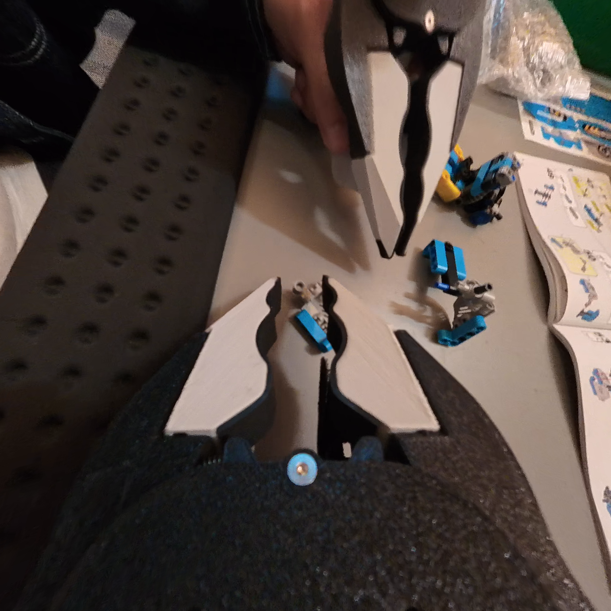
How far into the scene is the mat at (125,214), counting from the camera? Roughly 14.8 centimeters.
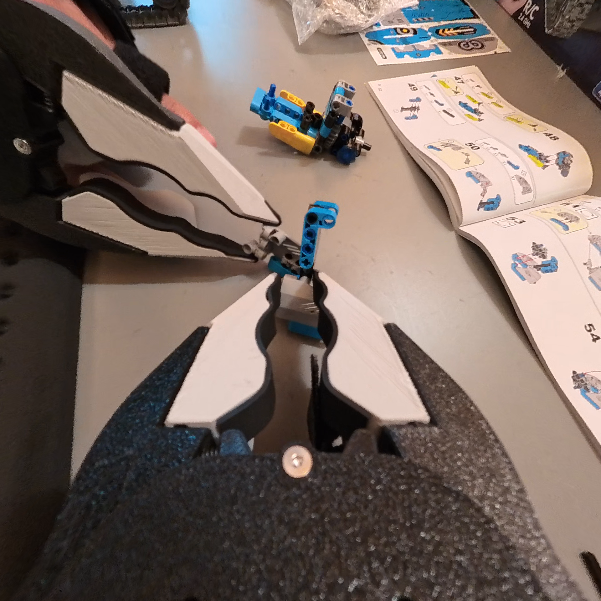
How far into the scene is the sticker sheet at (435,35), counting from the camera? Roughly 29.8 centimeters.
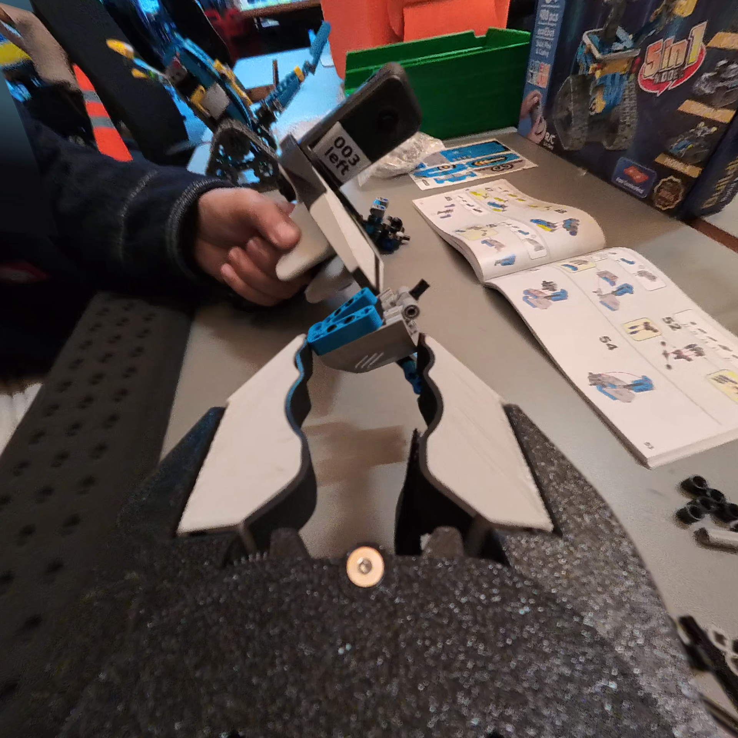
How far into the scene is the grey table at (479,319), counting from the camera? Roughly 26.1 centimeters.
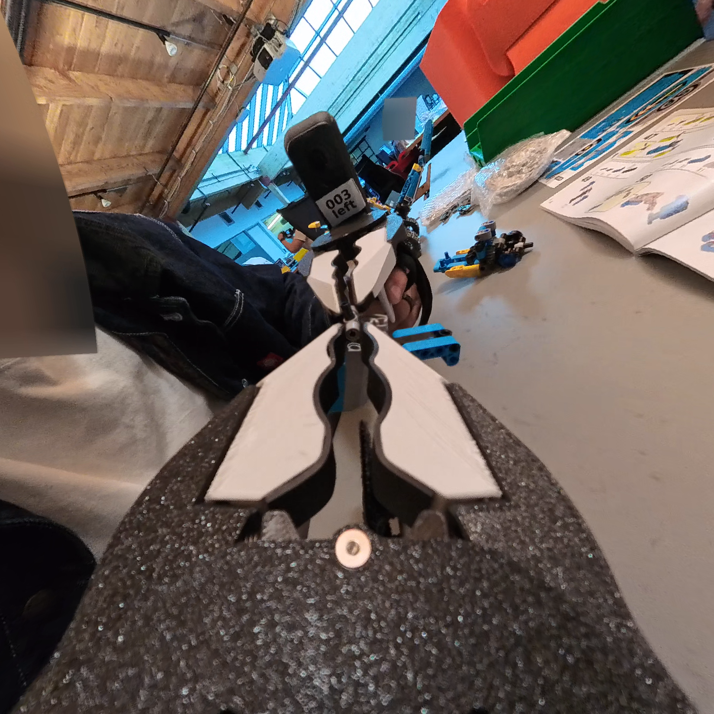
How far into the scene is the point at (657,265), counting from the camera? Roughly 18.6 centimeters.
